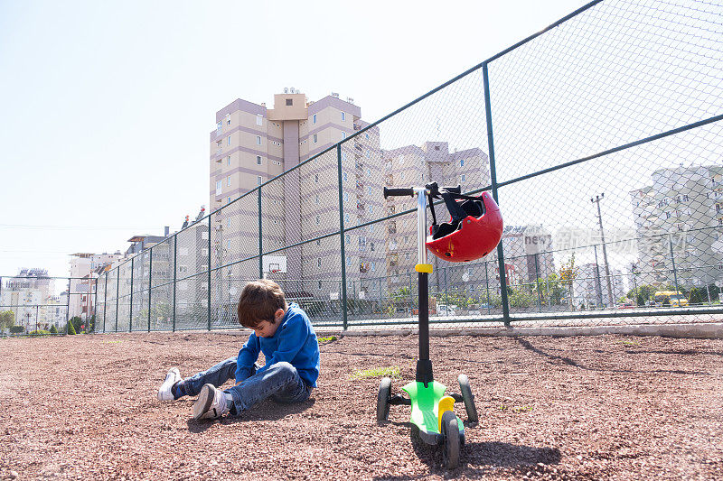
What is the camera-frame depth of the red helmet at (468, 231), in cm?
149.6
